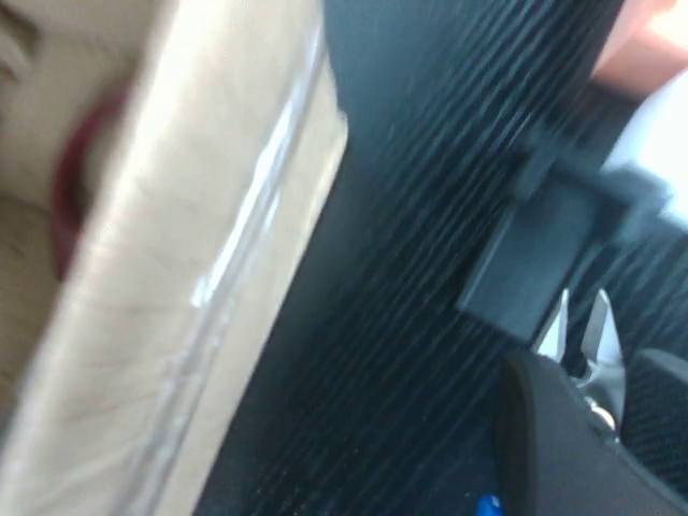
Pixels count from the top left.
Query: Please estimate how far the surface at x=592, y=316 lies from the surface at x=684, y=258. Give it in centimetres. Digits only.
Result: 3.0
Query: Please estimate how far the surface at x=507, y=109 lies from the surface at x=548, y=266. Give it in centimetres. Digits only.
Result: 4.8
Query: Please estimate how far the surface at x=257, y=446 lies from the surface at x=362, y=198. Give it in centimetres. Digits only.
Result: 8.3
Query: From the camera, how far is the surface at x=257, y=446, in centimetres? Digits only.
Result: 20.1
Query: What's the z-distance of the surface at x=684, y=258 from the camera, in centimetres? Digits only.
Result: 18.6
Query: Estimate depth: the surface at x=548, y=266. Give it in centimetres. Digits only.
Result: 19.1
